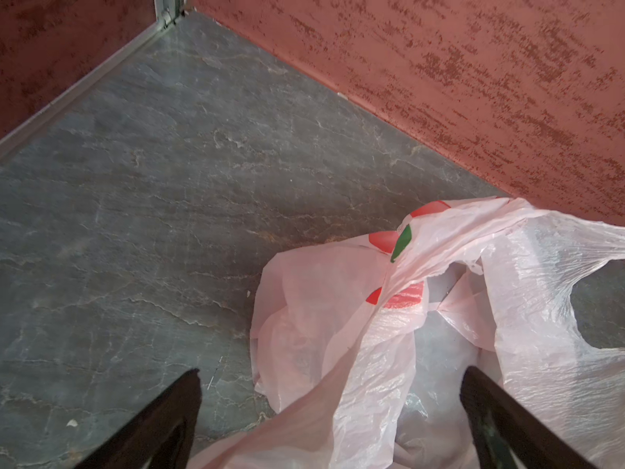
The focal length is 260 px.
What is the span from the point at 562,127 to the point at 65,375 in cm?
70.6

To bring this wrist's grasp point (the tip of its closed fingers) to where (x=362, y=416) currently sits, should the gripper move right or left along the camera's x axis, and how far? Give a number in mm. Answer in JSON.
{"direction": "right", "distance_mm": 27}

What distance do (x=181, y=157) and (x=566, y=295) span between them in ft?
1.390

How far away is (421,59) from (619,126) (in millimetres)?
347

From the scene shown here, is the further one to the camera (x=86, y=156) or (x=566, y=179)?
(x=566, y=179)

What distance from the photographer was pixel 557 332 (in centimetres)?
24.6

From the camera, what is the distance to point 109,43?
0.387 metres

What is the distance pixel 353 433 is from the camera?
17.3 centimetres

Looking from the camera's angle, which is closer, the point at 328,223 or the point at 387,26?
the point at 328,223

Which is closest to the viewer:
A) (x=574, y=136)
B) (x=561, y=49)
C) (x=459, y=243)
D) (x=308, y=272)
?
(x=459, y=243)

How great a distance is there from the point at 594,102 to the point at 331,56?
0.429 metres

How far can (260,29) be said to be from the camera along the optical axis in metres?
0.452

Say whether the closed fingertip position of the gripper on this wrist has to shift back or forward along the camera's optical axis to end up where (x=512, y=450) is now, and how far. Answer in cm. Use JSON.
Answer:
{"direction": "back", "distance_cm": 2.8}

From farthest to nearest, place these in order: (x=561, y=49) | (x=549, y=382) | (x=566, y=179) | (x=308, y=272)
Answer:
(x=566, y=179), (x=561, y=49), (x=549, y=382), (x=308, y=272)

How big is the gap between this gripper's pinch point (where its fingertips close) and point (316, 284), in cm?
11.2

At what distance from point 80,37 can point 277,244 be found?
341 millimetres

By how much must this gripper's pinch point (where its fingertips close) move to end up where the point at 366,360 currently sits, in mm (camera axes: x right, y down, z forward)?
(31, 30, 83)

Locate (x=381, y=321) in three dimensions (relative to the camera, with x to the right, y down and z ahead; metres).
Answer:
(0.048, 0.055, 0.178)

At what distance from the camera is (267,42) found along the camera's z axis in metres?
0.465

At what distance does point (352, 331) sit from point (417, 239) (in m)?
0.071

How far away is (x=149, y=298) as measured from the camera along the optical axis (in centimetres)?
24.4

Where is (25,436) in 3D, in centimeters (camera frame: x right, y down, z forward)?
(-18.7, 12.4, 18.8)

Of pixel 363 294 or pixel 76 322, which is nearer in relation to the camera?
pixel 363 294

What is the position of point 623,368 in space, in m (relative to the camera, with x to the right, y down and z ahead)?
(0.290, 0.117, 0.225)

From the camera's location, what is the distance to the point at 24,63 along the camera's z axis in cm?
29.5

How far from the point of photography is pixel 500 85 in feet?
1.330

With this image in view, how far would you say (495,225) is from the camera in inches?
7.45
